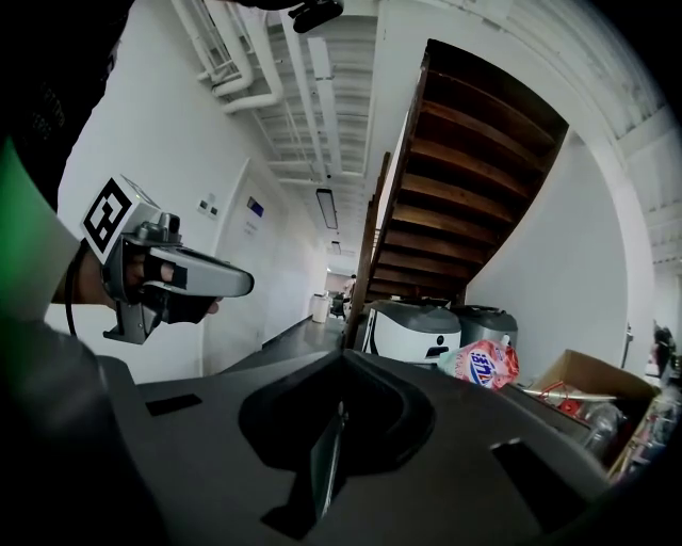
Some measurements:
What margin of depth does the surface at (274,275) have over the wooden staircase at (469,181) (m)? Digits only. 1.32
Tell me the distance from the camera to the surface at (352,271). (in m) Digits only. 4.80
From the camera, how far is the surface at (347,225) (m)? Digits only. 3.52
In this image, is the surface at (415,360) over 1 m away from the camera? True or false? False
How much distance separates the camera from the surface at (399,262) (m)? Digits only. 1.69
